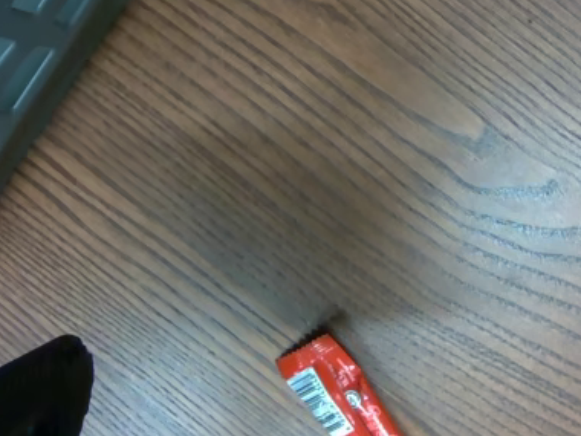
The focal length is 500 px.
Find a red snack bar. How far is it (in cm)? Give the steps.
Position in the image: (320, 370)
Edges: (326, 427), (370, 390)
Size in pixels = √((370 - 326)² + (427 - 390)²) = 57 px
True size ≈ 2.6 cm
Distance from the camera = focal length · true size / size in pixels = 500 · 2.6 / 57 = 22.8 cm
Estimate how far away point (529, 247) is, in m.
0.22
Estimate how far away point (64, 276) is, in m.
0.23
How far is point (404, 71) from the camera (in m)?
0.21
